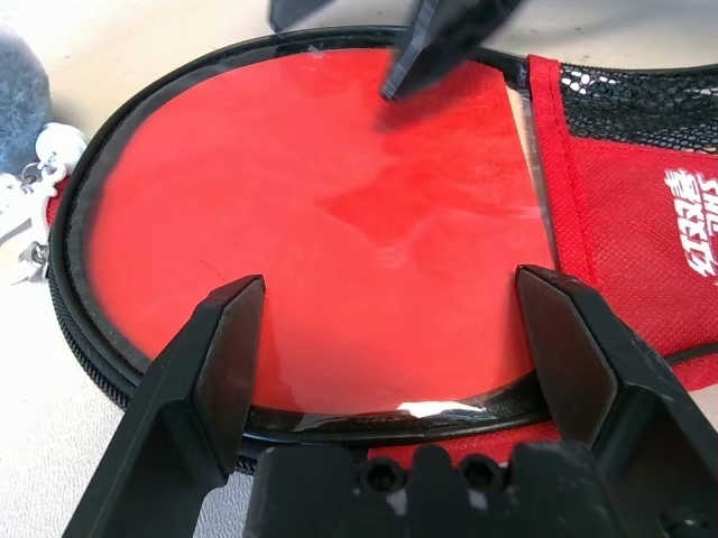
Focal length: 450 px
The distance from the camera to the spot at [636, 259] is 13.8 cm.
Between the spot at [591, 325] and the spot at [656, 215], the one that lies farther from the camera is the spot at [656, 215].
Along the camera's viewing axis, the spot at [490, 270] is 13.4 cm out.
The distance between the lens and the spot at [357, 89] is 18.2 cm.
